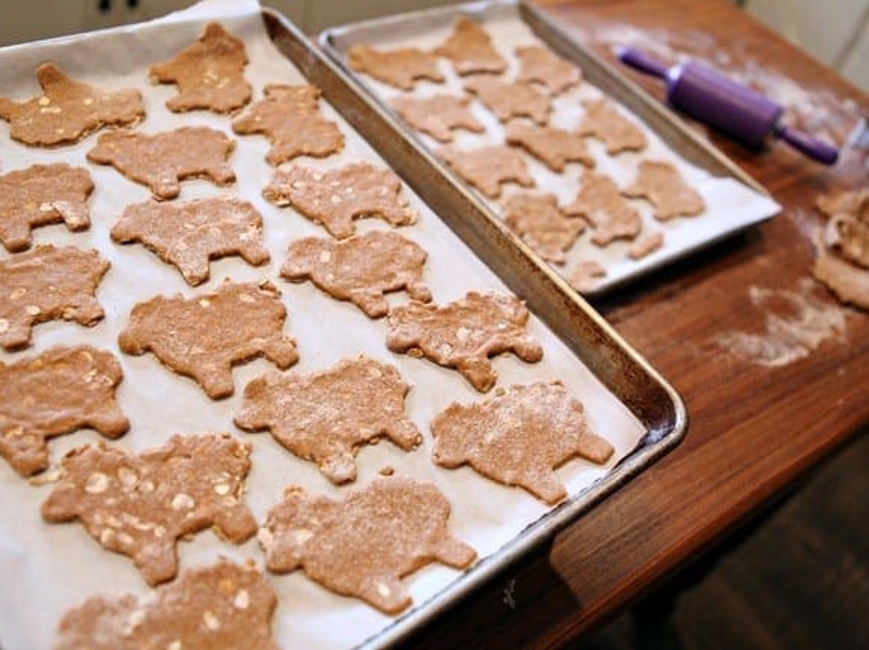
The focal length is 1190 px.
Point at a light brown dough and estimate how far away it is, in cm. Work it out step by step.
Position in the image: (363, 539)
Edges: (259, 539), (472, 548)
Span in pixels = √((472 - 259)² + (548 - 539)²) = 213 px
Real span ≈ 8.0 cm
Distance = focal length × real span / span in pixels = 1190 × 8.0 / 213 = 44.7 cm
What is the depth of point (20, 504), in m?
0.431
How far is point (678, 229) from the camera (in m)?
0.619
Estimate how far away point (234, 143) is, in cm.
55.5
